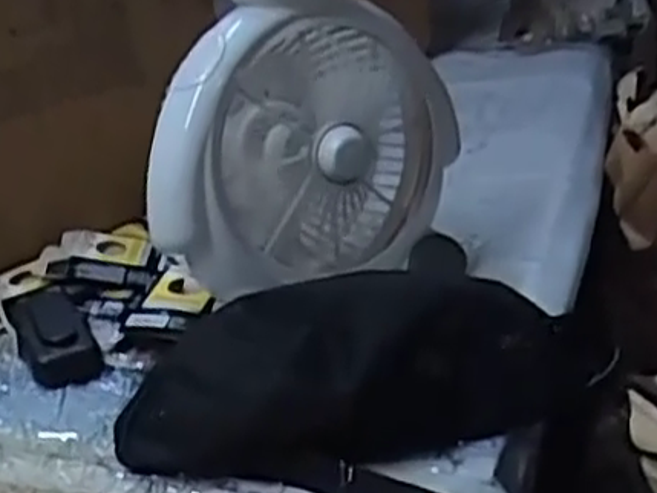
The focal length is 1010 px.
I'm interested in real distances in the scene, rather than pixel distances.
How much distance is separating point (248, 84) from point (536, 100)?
0.439 metres

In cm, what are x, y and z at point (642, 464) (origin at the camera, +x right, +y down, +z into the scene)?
(22.5, 15.7, 73.3)

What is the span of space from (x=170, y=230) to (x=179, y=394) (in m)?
0.146

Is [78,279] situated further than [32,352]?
Yes

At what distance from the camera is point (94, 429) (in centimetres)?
64.9

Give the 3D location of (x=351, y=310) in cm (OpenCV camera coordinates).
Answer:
(1.3, 3.6, 57.7)

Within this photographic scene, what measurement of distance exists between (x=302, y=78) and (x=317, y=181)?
5.24 inches

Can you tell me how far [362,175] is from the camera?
0.712m

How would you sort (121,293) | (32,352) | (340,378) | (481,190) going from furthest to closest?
(481,190)
(121,293)
(32,352)
(340,378)

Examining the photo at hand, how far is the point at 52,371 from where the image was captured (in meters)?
0.709

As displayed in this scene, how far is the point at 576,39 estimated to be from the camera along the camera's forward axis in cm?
133.3

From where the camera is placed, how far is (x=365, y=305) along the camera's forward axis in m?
0.582

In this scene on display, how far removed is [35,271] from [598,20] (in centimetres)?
84.1

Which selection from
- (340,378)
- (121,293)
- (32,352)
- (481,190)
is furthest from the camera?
(481,190)

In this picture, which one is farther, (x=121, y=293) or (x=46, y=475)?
(x=121, y=293)

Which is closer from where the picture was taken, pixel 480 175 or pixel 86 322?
pixel 86 322

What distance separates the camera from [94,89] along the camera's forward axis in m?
0.857

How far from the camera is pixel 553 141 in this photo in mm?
1038

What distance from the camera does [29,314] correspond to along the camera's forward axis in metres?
0.764

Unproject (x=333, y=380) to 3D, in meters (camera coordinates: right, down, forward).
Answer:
(0.002, 0.075, 0.560)

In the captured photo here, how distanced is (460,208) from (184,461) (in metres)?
0.454

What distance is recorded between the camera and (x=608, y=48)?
132.8 centimetres

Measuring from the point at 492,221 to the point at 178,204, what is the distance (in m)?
0.338
